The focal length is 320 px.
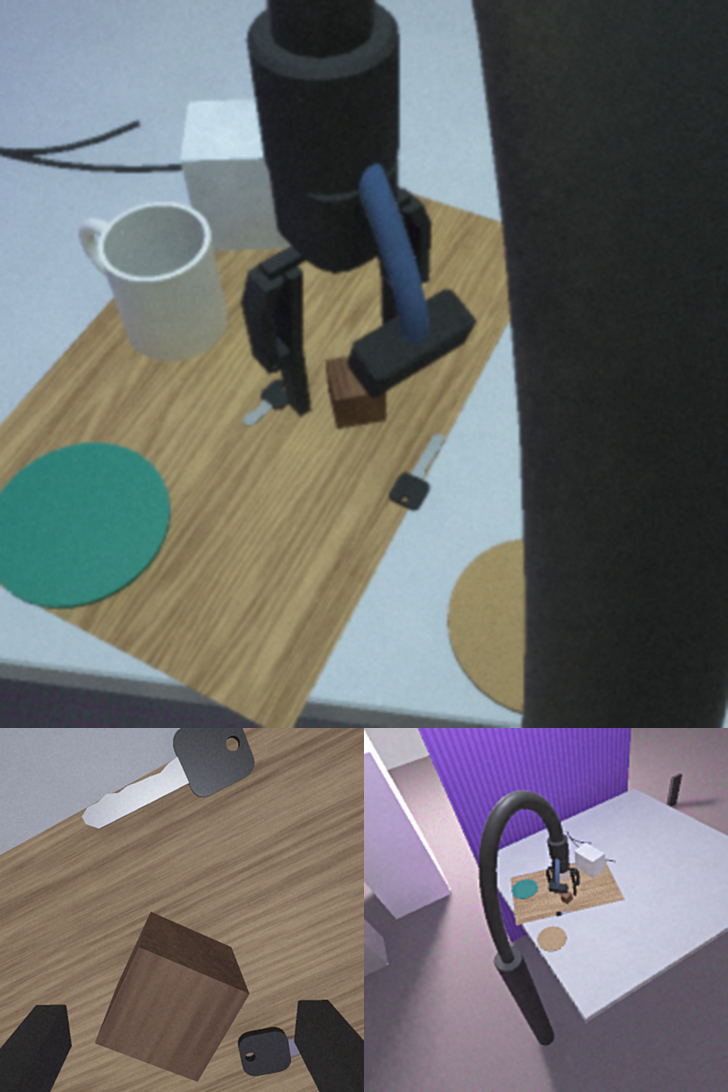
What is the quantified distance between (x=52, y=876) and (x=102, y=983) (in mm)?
41

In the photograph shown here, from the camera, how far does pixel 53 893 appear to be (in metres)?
0.106

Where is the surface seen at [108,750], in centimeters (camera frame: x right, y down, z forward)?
(-2.2, -4.7, 9.4)

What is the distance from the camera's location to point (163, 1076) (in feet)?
0.416

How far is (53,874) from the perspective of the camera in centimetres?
10.4

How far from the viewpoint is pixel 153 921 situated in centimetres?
10.0

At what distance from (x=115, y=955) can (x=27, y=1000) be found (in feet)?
0.124

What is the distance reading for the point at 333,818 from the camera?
99mm

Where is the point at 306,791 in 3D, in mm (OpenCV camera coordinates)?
(38, -36, 97)

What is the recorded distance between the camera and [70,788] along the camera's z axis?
97mm

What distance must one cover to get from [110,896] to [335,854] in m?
0.075

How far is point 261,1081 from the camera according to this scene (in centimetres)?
12.8

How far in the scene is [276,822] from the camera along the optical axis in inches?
3.92

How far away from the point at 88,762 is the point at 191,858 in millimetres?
42

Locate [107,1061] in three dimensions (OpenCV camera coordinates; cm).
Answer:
(-2.9, 6.0, 12.5)

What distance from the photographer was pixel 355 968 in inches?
4.48
